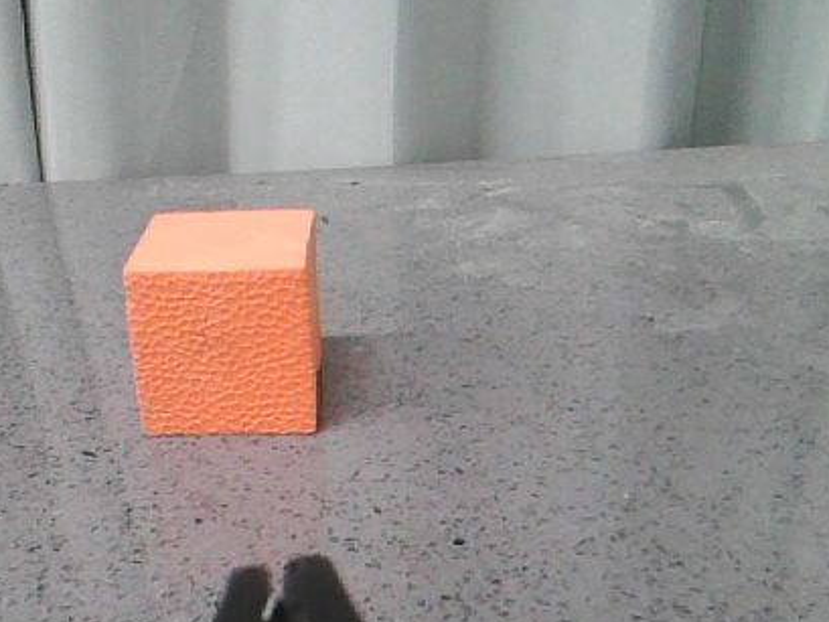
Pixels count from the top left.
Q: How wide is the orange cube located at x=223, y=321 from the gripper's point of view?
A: ~6.2 cm
